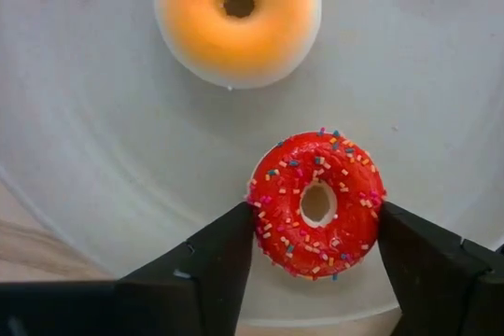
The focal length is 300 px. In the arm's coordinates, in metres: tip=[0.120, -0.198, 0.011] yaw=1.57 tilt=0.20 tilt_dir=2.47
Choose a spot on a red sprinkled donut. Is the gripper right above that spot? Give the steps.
Red sprinkled donut: pixel (316, 207)
Spot straight below the gripper: (322, 217)
Error right in the image ≈ -0.002 m
Error up in the image ≈ 0.003 m
Image right, in the arm's axes = (cos(yaw), sin(yaw)) = (cos(1.57), sin(1.57)) = (0.001, 1.000)
Image up, in the arm's axes = (-sin(yaw), cos(yaw)) = (-1.000, 0.001)
Move = error right · image right + error up · image up = -0.002 · (0.001, 1.000) + 0.003 · (-1.000, 0.001) = (-0.003, -0.002) m
New position = tip + move = (0.120, -0.198) + (-0.003, -0.002) = (0.117, -0.200) m
Distance to move = √((-0.003)² + (-0.002)²) = 0.004 m
Lined up (within 0.02 m)? 0.004 < 0.02, so yes
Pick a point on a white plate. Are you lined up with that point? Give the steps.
White plate: pixel (481, 121)
Spot straight below the gripper: (322, 217)
Error right in the image ≈ 0.062 m
Error up in the image ≈ 0.033 m
Image right, in the arm's axes = (cos(yaw), sin(yaw)) = (cos(1.57), sin(1.57)) = (0.001, 1.000)
Image up, in the arm's axes = (-sin(yaw), cos(yaw)) = (-1.000, 0.001)
Move = error right · image right + error up · image up = 0.062 · (0.001, 1.000) + 0.033 · (-1.000, 0.001) = (-0.033, 0.062) m
New position = tip + move = (0.120, -0.198) + (-0.033, 0.062) = (0.087, -0.136) m
Distance to move = √((-0.033)² + 0.062²) = 0.070 m
Lined up (within 0.02 m)? 0.070 ≥ 0.02, so no
